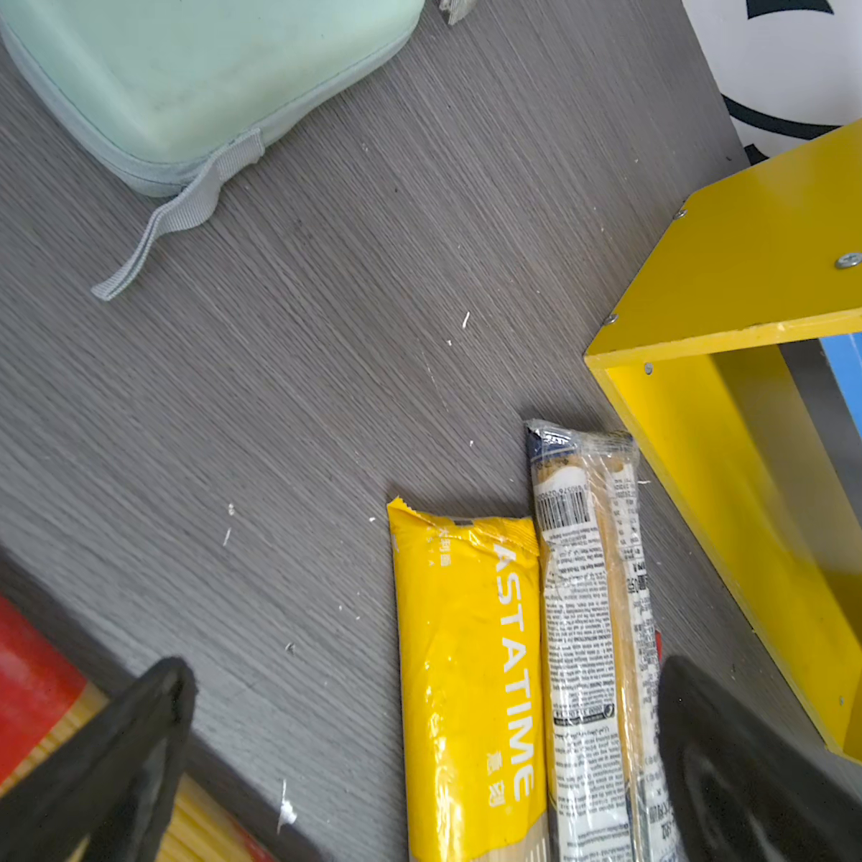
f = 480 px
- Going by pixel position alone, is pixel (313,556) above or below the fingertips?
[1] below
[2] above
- [2] above
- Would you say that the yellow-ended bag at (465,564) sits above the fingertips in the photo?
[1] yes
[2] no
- [1] yes
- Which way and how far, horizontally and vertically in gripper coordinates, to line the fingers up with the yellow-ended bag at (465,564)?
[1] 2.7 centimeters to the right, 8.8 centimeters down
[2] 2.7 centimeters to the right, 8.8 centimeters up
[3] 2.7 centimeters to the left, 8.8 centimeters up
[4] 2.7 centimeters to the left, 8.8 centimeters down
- [1] 2.7 centimeters to the right, 8.8 centimeters down
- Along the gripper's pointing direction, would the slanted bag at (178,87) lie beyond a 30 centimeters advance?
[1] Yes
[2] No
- [2] No
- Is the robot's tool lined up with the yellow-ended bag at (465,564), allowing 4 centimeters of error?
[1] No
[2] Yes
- [1] No
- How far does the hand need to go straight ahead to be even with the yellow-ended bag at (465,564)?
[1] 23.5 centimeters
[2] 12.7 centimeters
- [2] 12.7 centimeters
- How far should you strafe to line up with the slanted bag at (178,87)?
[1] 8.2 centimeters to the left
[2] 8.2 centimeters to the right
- [1] 8.2 centimeters to the left
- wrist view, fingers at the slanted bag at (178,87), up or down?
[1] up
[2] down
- [1] up
